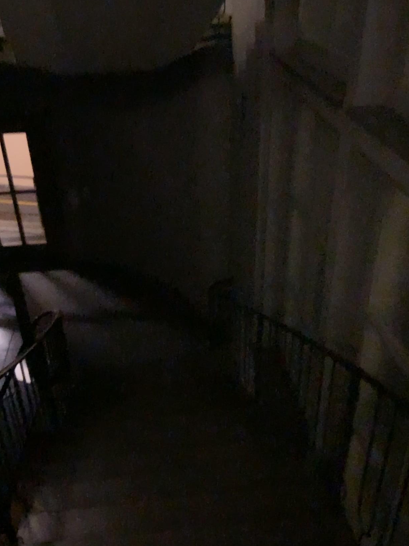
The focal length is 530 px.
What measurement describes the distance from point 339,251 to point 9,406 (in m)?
1.93

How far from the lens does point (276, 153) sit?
14.4 feet

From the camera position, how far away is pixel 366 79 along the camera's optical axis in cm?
248

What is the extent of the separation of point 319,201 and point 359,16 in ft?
5.12

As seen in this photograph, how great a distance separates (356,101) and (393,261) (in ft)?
2.89

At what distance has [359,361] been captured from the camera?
127 inches

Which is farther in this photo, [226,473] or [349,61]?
[226,473]

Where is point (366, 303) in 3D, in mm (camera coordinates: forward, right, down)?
(3115, 947, 180)

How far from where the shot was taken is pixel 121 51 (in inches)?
160

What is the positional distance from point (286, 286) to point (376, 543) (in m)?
2.49

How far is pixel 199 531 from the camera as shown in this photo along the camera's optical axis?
2.63 metres

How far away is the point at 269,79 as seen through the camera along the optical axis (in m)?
4.14

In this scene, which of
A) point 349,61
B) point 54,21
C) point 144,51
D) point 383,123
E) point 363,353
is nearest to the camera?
point 383,123

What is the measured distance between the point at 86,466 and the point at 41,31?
288 centimetres

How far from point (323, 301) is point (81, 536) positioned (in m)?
2.16

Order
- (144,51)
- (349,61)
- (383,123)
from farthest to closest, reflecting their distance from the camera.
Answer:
(144,51) → (349,61) → (383,123)

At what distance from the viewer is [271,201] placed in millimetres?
4618

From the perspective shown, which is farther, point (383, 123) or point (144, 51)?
point (144, 51)

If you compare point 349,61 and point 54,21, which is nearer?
point 349,61

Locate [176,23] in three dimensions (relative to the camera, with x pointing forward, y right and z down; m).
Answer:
(3.66, -0.19, -1.73)

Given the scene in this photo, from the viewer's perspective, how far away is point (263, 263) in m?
4.93

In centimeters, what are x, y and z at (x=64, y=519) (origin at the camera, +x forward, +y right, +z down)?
(284, -72, 127)

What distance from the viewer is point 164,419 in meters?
4.24
